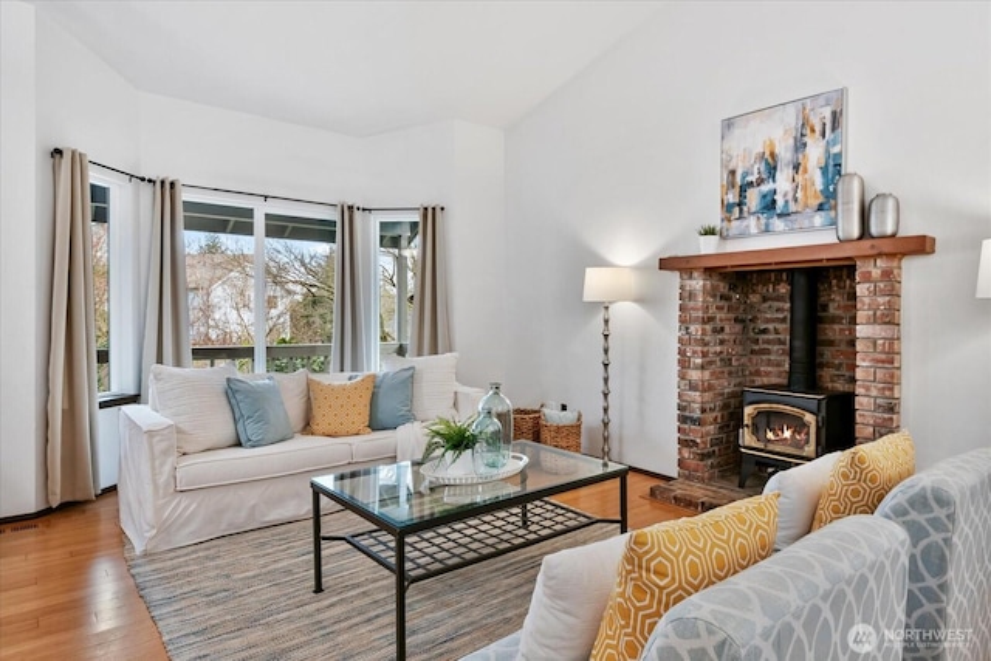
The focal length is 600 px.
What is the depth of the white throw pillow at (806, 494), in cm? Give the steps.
Opposite edges: (815, 459), (777, 550)
Real size ~ 29.0 cm
Size in pixels = sqrt((815 - 777)**2 + (550 - 459)**2) = 99 px
Depth = focal length * real size / size in pixels = 600 * 29.0 / 99 = 175.8 cm
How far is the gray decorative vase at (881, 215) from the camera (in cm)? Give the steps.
Opposite edges: (883, 192), (883, 237)
Real size ~ 24.3 cm
Size in pixels = 237 - 192 = 45 px
Depth = focal length * real size / size in pixels = 600 * 24.3 / 45 = 324.0 cm
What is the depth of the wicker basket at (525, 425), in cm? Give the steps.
Opposite edges: (527, 408), (527, 440)
Real size ~ 26.4 cm
Size in pixels = 440 - 408 = 32 px
Depth = focal length * real size / size in pixels = 600 * 26.4 / 32 = 495.0 cm
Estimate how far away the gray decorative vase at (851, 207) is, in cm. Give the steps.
Opposite edges: (849, 173), (849, 241)
Real size ~ 38.2 cm
Size in pixels = 241 - 173 = 68 px
Depth = focal length * real size / size in pixels = 600 * 38.2 / 68 = 337.1 cm
